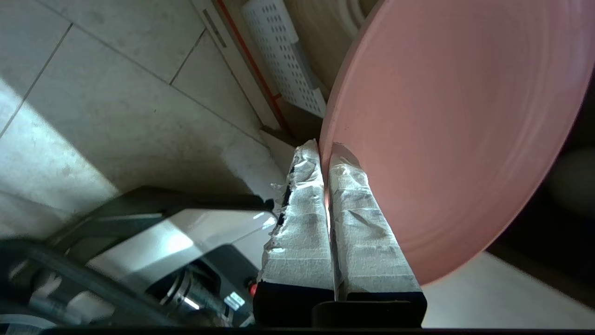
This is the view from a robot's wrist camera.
Say the depth of the spot at (263,160). Tell me briefly.
=> 85.1 centimetres, roughly.
Can you tell how far the spot at (19,198) is from the camera? Answer in a sentence.
=> I'd say 59.0 centimetres.
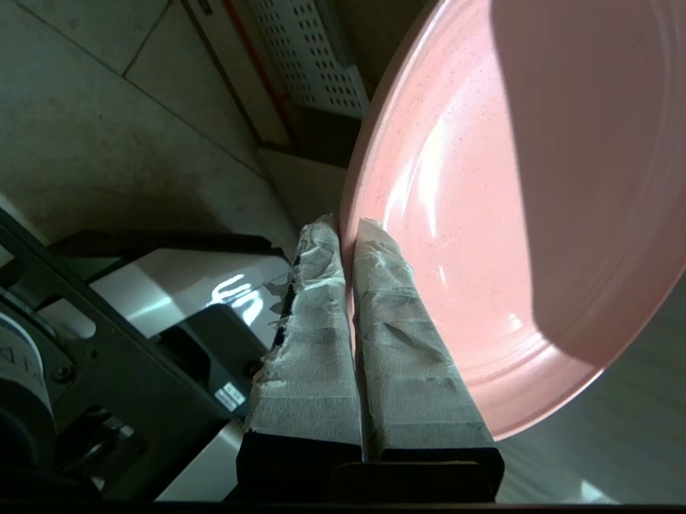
Say the depth of the spot at (546,144). Tell me briefly.
=> 20.0 centimetres, roughly.
Can you tell how far the spot at (215,327) is from the camera? Answer in a sentence.
=> I'd say 57.1 centimetres.
